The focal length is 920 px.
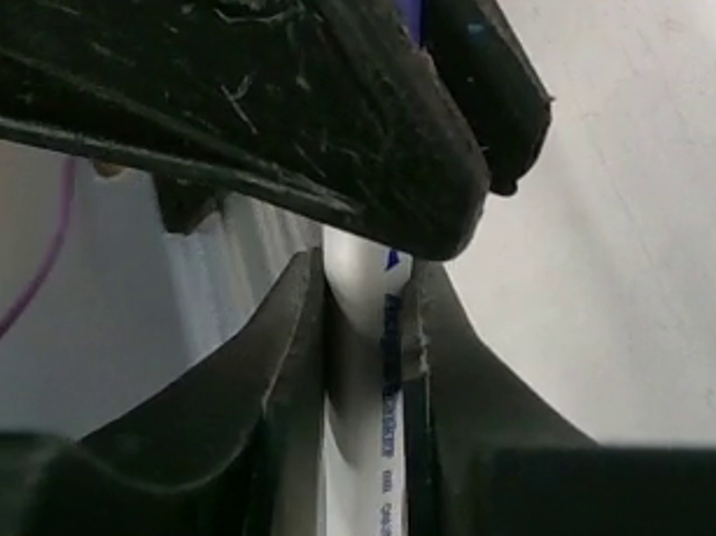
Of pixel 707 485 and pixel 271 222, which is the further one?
pixel 271 222

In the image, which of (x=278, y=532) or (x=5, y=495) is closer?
(x=5, y=495)

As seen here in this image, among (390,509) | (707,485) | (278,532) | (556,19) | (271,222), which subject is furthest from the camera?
(271,222)

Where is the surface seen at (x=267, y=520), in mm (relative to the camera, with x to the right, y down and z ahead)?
(-7, 20, 75)

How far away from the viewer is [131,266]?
482mm

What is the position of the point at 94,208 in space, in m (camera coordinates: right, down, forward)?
(-0.146, -0.034, 0.517)

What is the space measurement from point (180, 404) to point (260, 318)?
0.088ft

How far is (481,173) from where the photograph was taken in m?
0.103

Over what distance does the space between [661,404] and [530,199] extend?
7.6cm

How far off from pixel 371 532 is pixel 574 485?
0.131m

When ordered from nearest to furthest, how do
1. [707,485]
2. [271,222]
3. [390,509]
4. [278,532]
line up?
[707,485] < [278,532] < [390,509] < [271,222]

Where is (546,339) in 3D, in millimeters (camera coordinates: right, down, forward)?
(59, 22, 285)

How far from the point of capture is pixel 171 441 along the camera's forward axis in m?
0.076

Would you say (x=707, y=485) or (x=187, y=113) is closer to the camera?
(x=707, y=485)

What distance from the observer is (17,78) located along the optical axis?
11.4 centimetres

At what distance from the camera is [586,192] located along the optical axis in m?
0.275

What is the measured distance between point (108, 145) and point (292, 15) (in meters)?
0.029

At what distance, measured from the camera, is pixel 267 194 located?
0.111m

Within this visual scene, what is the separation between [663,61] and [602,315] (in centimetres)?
7.7

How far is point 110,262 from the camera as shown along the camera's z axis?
499 millimetres

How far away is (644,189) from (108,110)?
18.6 cm

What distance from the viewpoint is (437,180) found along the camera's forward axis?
4.00 inches

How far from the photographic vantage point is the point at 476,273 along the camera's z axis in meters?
0.307
